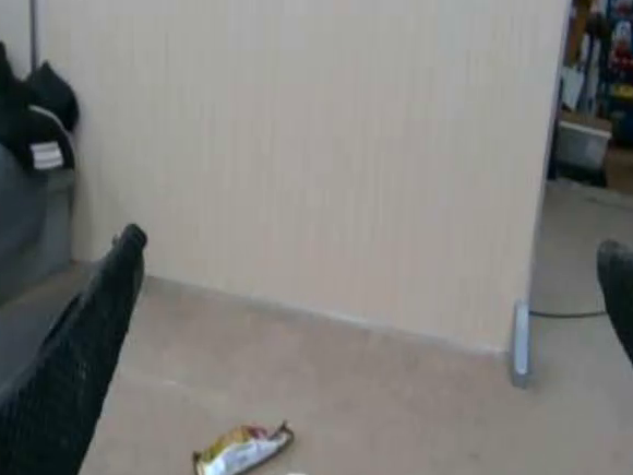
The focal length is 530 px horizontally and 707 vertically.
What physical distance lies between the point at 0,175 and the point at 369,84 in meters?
0.831

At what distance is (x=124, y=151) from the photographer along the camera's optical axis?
143.9cm

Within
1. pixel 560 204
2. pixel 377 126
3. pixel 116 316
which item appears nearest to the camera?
pixel 116 316

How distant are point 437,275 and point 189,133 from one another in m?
0.683

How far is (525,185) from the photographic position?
1.249 metres

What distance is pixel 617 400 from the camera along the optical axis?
3.829 feet

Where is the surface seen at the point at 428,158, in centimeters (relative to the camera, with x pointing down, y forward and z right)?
(-14.0, 128.4, 26.7)

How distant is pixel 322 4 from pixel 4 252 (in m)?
0.840

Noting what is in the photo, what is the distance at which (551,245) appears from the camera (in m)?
2.272

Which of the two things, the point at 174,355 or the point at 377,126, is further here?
the point at 377,126

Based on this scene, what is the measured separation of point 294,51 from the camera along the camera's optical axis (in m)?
1.308

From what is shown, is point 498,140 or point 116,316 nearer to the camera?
point 116,316

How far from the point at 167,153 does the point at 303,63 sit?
40.1 cm

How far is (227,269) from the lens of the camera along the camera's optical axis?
1.434 metres

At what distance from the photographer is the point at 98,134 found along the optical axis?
56.91 inches

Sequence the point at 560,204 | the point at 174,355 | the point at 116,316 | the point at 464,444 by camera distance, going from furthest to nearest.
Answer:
1. the point at 560,204
2. the point at 174,355
3. the point at 464,444
4. the point at 116,316

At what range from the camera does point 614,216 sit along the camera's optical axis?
2.955 m

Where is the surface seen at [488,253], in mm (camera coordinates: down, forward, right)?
(30, 1287, 416)

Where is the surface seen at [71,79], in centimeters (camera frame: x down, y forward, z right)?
(-30.9, 143.3, -64.1)

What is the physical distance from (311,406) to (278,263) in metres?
0.433

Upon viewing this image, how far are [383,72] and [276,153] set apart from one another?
0.302 metres

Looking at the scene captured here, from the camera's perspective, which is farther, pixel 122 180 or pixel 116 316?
pixel 122 180

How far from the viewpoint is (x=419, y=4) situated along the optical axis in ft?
4.056
